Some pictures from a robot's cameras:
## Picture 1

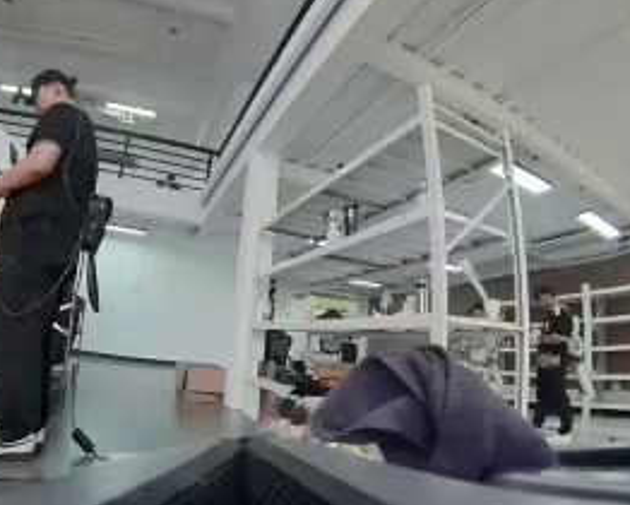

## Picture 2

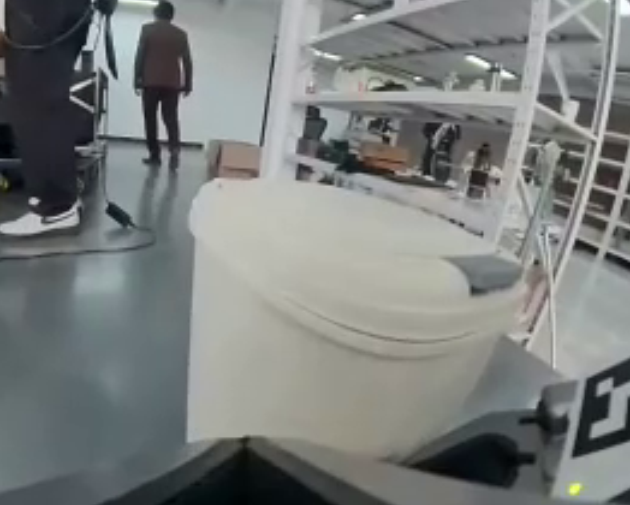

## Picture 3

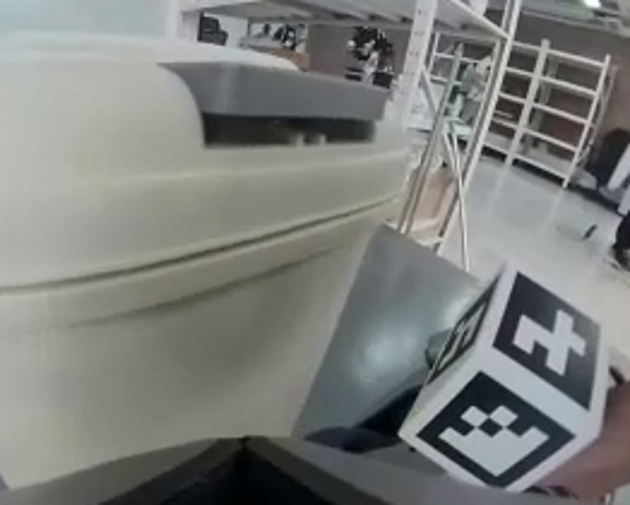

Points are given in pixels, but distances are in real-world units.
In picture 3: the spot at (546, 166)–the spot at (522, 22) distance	7.8 feet
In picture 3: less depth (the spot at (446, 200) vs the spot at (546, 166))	The spot at (446, 200)
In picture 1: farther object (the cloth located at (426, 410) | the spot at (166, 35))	The spot at (166, 35)
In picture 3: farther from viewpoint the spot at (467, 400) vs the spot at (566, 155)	The spot at (566, 155)
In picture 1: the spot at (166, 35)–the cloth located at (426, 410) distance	24.1 feet
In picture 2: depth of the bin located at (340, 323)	0.6 feet
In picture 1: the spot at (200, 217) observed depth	17.3 feet
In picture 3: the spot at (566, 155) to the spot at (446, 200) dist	16.0 feet
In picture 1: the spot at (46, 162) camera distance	3.6 feet
